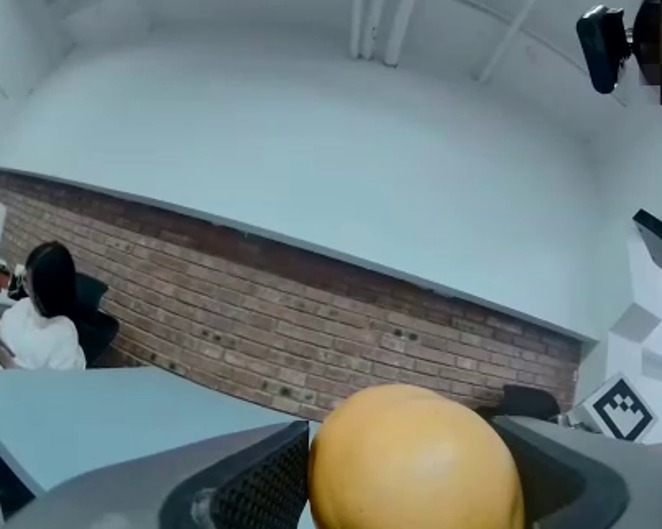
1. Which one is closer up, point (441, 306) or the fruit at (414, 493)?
The closer one is the fruit at (414, 493).
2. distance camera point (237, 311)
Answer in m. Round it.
Roughly 1.05 m.
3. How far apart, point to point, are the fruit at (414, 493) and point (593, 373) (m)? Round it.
I get 1.63 m.
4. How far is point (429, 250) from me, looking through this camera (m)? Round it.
Its depth is about 0.98 m.
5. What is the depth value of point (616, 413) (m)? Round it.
0.10 m.
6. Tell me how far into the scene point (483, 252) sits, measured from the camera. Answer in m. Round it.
It's roughly 0.98 m from the lens.
